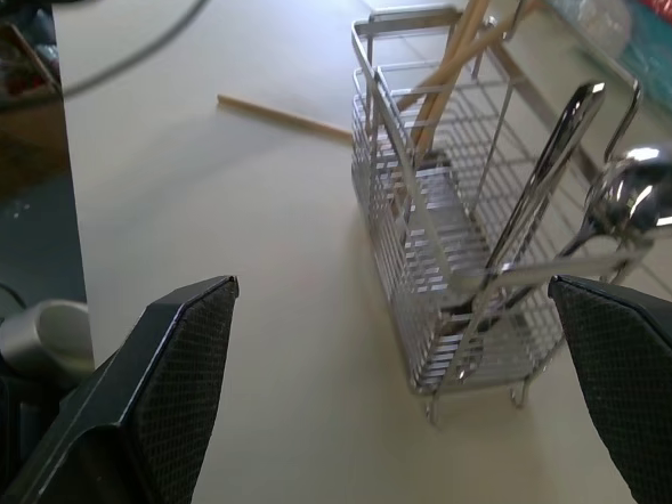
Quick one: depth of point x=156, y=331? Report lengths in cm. 6.9 cm
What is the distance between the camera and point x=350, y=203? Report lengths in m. 0.384 m
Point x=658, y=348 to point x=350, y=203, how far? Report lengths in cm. 32.3 cm
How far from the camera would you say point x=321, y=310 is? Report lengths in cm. 31.8 cm
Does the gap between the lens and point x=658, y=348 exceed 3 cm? Yep
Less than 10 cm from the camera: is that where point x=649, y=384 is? Yep
